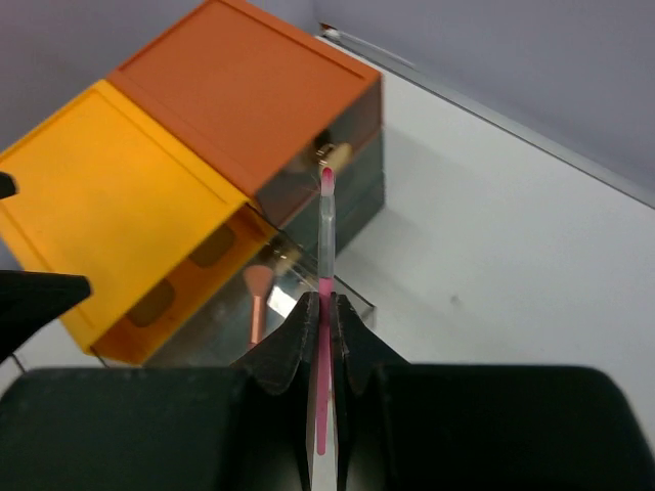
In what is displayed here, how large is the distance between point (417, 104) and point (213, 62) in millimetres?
348

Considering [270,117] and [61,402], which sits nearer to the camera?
[61,402]

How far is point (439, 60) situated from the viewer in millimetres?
641

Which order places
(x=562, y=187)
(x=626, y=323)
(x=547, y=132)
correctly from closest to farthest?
(x=626, y=323)
(x=562, y=187)
(x=547, y=132)

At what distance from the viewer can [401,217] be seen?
1.789 ft

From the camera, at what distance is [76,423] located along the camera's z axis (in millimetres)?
31

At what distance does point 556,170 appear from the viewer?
54.2 cm

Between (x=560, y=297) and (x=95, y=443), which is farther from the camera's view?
(x=560, y=297)

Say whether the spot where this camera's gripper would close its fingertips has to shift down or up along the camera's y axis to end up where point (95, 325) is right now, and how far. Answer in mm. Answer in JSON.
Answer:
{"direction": "down", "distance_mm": 38}

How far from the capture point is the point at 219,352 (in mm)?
468

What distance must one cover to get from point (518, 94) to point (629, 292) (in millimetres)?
310

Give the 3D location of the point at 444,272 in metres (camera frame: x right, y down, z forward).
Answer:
(0.151, 0.036, 0.505)

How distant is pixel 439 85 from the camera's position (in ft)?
2.100

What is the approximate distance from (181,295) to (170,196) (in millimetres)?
86

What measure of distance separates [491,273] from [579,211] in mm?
146

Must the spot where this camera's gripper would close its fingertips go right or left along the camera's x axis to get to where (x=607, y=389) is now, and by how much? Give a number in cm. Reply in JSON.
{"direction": "right", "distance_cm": 2.3}

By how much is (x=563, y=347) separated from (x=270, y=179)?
1.233 feet

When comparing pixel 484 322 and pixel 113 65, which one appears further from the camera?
pixel 113 65

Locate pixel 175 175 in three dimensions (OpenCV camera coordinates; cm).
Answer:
(-12.3, -5.7, 33.3)

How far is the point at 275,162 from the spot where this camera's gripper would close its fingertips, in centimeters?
19.7

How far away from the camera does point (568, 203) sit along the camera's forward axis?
519mm

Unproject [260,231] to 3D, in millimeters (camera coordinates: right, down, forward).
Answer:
(-60, -12, 384)

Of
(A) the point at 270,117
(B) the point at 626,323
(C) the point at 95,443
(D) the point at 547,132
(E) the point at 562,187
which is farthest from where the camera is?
(D) the point at 547,132

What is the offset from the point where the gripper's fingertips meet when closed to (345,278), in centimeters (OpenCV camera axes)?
(2.8, 2.4, 37.1)

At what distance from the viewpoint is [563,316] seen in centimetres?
46.2

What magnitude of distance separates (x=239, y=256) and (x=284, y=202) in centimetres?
7.0

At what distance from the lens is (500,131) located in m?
0.580
